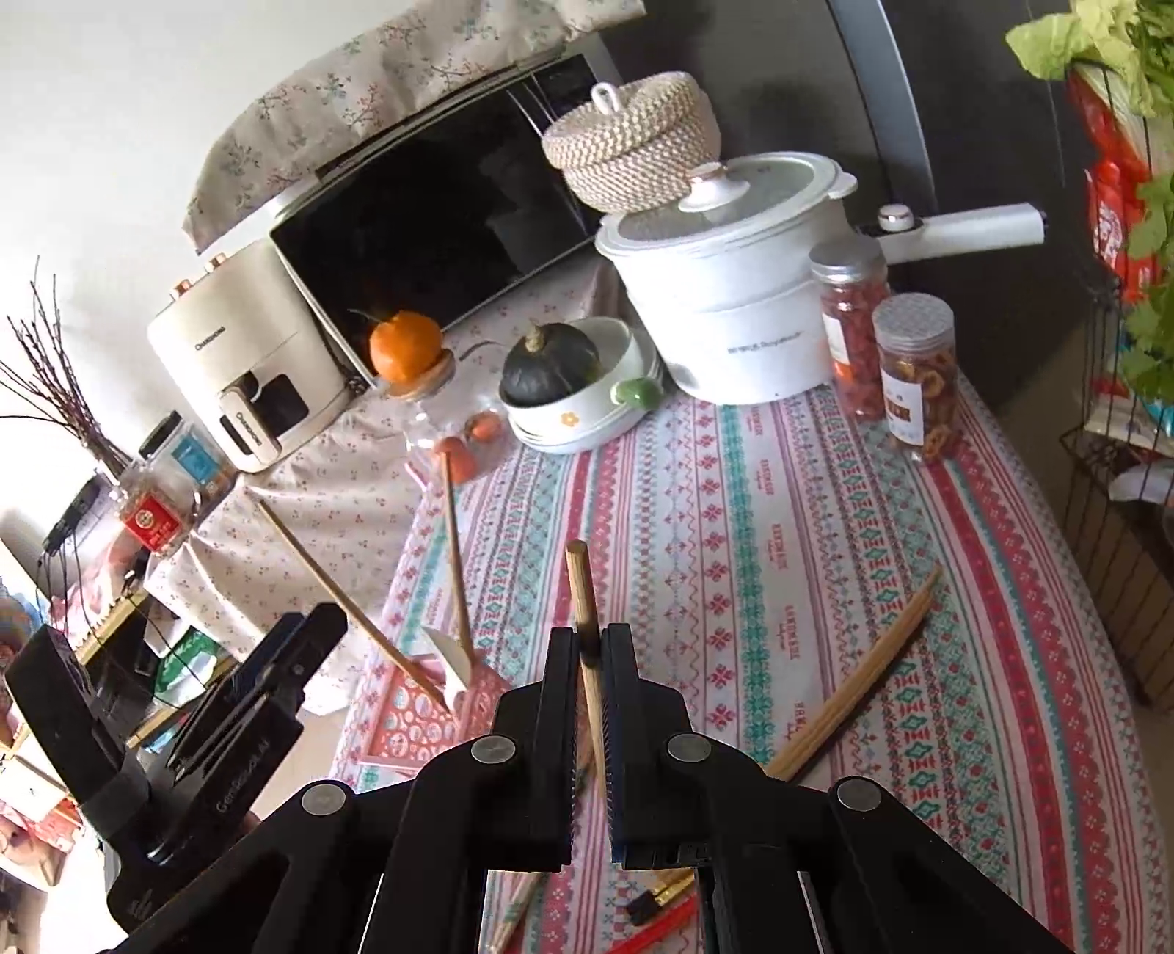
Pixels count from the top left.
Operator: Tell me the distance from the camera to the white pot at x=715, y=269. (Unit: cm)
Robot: I'd say 38.0 cm.
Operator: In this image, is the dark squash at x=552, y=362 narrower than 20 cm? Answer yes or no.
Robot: Yes
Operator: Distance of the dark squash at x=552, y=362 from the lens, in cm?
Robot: The depth is 51.3 cm.
